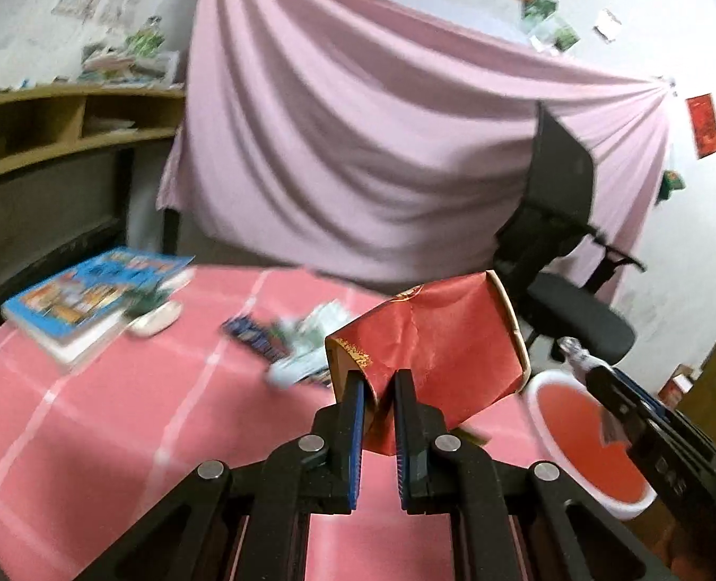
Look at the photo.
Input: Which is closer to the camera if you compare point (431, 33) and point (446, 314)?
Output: point (446, 314)
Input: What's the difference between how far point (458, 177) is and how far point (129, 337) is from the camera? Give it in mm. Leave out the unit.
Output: 716
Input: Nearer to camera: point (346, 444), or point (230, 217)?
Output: point (346, 444)
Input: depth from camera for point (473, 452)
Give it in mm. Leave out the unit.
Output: 68
